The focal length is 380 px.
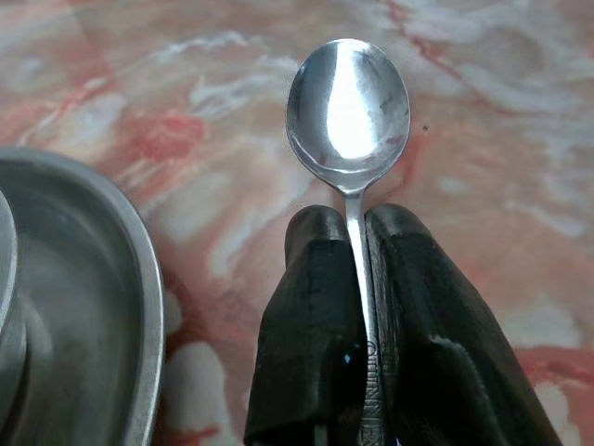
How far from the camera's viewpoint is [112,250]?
13.8 centimetres

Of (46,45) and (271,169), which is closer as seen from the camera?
(271,169)

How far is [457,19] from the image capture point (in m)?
0.264

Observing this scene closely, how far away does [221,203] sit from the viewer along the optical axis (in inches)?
6.70

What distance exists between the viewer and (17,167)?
14.6 centimetres

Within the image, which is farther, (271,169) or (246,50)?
(246,50)

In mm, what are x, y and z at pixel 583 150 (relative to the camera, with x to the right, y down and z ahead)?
(137, -32, 177)

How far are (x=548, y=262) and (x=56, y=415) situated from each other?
0.179 meters

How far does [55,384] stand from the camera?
124 millimetres

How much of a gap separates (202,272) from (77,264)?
49 millimetres

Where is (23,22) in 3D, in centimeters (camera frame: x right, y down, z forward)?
(-22.4, -16.1, 31.0)

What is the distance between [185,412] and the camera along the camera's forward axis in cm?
11.7

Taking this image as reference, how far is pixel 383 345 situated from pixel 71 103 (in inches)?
9.58

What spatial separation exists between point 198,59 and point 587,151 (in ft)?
0.760

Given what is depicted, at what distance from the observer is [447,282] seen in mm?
63

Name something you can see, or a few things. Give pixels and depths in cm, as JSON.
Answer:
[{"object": "metal spoon", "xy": [349, 102], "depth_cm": 12.6}]

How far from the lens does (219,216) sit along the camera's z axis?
0.542 feet
